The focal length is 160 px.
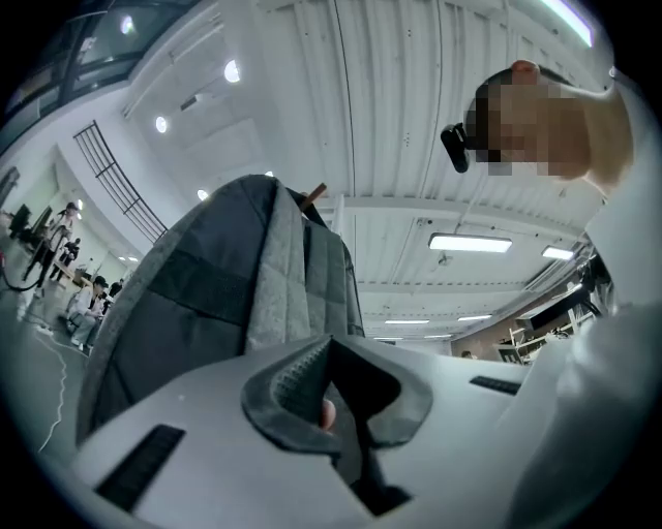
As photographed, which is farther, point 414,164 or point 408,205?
point 408,205

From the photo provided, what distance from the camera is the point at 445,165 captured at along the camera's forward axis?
3.633 ft

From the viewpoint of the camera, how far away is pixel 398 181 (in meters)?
1.336

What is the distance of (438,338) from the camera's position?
4.625 metres

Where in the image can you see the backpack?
(206, 299)

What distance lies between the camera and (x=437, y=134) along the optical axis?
0.913m

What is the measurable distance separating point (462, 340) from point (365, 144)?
254.89 inches

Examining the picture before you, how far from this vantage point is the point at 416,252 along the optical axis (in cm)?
210.2

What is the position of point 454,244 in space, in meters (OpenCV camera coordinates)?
(1.337, -0.210, 1.431)

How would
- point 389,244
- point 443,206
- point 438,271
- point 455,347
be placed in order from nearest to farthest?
point 443,206
point 389,244
point 438,271
point 455,347

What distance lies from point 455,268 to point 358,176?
2.224m

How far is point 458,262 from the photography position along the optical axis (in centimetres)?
211.2

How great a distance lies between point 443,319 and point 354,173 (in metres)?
4.605

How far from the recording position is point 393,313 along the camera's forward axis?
13.104ft

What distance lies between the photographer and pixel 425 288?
2.773 metres

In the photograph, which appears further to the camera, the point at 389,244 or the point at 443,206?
the point at 389,244

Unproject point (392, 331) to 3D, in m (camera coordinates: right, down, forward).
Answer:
(2.097, 2.321, 4.904)

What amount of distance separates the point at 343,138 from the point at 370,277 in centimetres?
225.6
